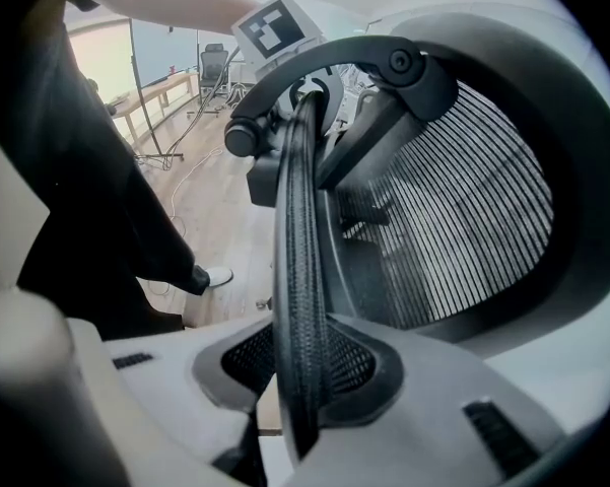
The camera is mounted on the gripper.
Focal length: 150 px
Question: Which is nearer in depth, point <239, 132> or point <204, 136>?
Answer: point <239, 132>

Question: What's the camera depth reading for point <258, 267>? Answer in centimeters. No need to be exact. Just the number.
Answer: 105

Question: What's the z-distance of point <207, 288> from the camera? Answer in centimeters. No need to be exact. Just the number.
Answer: 92

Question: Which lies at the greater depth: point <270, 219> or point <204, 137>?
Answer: point <204, 137>

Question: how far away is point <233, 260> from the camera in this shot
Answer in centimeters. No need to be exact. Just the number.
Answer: 105

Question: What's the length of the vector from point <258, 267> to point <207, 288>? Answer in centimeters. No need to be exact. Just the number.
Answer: 38

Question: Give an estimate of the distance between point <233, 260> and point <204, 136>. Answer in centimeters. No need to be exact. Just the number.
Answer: 187

